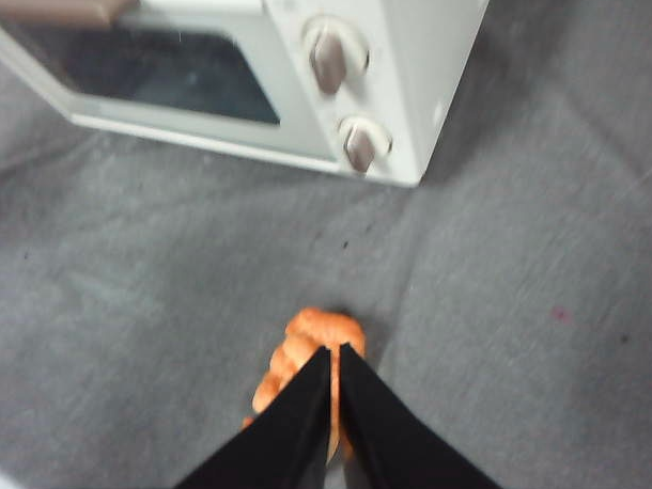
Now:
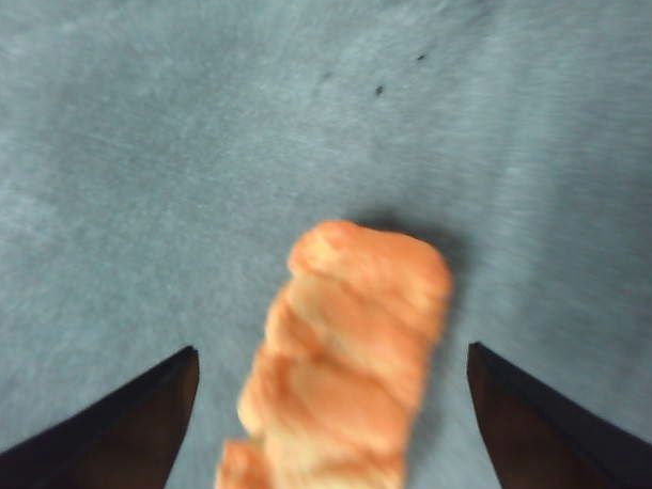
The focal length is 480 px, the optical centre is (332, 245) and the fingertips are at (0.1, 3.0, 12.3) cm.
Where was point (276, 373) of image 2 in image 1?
[272, 382]
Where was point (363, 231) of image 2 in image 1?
[322, 312]
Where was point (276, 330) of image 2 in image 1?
[275, 363]
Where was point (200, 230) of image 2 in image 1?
[243, 316]
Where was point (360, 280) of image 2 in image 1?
[318, 337]
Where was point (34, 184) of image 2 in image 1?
[154, 290]
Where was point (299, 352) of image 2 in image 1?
[284, 373]
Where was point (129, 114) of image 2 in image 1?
[211, 254]
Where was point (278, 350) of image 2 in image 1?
[275, 372]
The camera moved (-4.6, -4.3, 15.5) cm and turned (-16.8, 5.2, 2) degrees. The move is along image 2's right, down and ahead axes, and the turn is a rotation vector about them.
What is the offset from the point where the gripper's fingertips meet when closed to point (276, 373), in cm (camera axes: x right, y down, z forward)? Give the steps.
Match in image 1: (272, 382)
Lens distortion: small
With the camera's turn undone = (272, 382) rotated by (16.8, -5.2, -2) degrees = (232, 241)
Shift in y = 241 - 373 = -132 px
Pixels from centre = 241 - 245 = -4 px
Depth = (focal length * move down - pixels from centre * move ahead) / shift = (480 * (-4.3) - (-4) * 15.5) / (-132) = (-2064 - (-62)) / (-132) = -2002 / (-132) = 15.2 cm
Right of the camera = (x - centre x) * depth / focal length = (276 - 332) * 15.2 / 480 = -1.8 cm
Down from the camera = (y - centre y) * depth / focal length = (373 - 245) * 15.2 / 480 = 4.1 cm
Offset = (right, down, depth) - fingertips = (-1.8, 4.1, 15.2) - (0.1, 3.0, 12.3) = (-1.9, 1.1, 2.9) cm
Between the fingers? no
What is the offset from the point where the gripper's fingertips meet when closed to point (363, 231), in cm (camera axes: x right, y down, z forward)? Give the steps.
Match in image 1: (322, 312)
Lens distortion: small
With the camera's turn undone = (322, 312) rotated by (16.8, -5.2, -2) degrees = (278, 171)
Shift in x = 278 - 363 = -85 px
Pixels from centre = 278 - 332 = -54 px
Depth = (focal length * move right - pixels from centre * move ahead) / shift = (480 * (-4.6) - (-54) * 15.5) / (-85) = (-2208 - (-837)) / (-85) = -1371 / (-85) = 16.1 cm
Right of the camera = (x - centre x) * depth / focal length = (363 - 332) * 16.1 / 480 = 1.0 cm
Down from the camera = (y - centre y) * depth / focal length = (231 - 245) * 16.1 / 480 = -0.5 cm
Offset = (right, down, depth) - fingertips = (1.0, -0.5, 16.1) - (0.1, 3.0, 12.3) = (0.9, -3.5, 3.8) cm
Between the fingers? no
